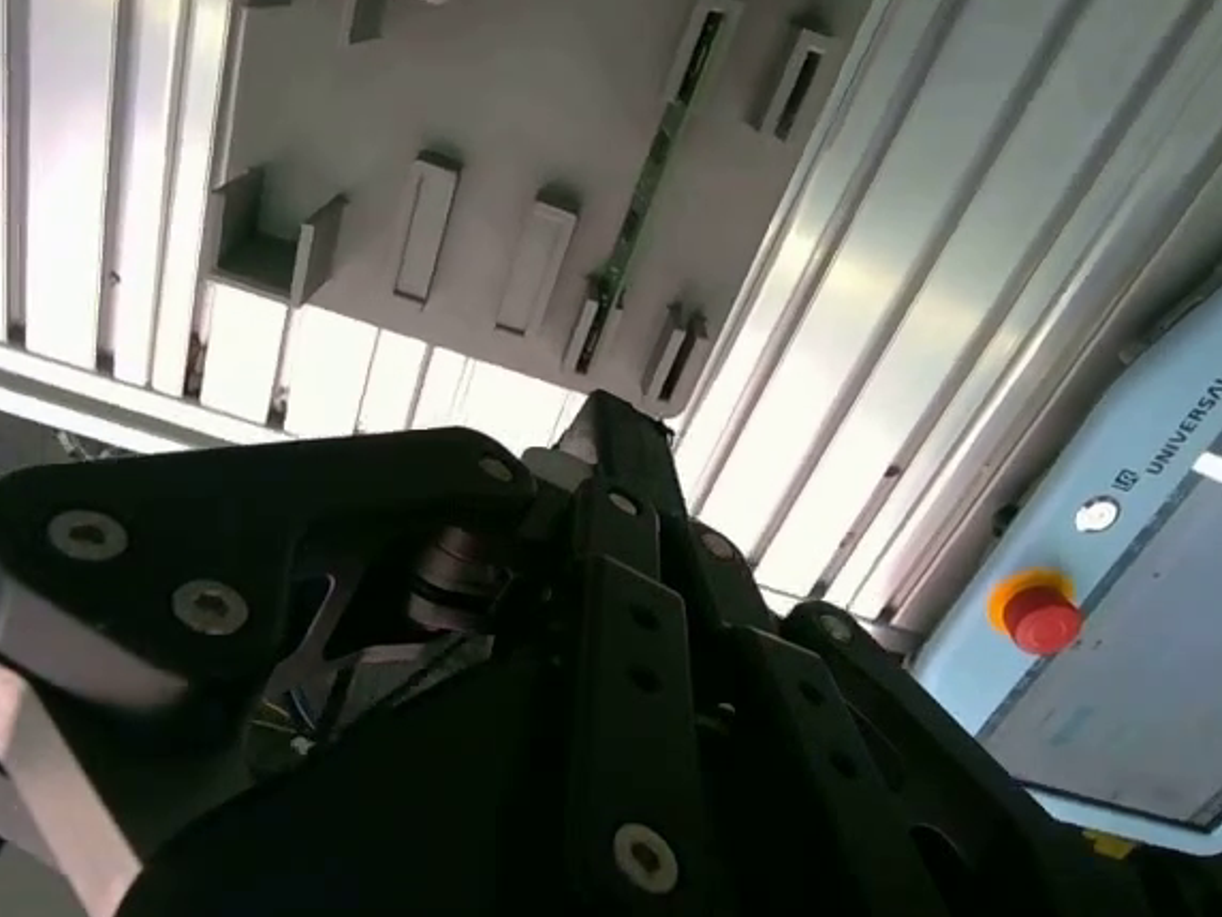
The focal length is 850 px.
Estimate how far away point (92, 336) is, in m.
0.374
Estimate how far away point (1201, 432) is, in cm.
33.0
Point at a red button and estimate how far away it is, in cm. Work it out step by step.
Position in the image: (1041, 616)
Edge pixels: (1015, 595), (1067, 646)
Apparent size = sqrt((1067 - 1015)^2 + (646 - 595)^2) = 73 px
Actual size ≈ 3.0 cm
Depth = focal length * actual size / apparent size = 850 * 3.0 / 73 = 34.9 cm
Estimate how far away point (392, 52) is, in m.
0.302
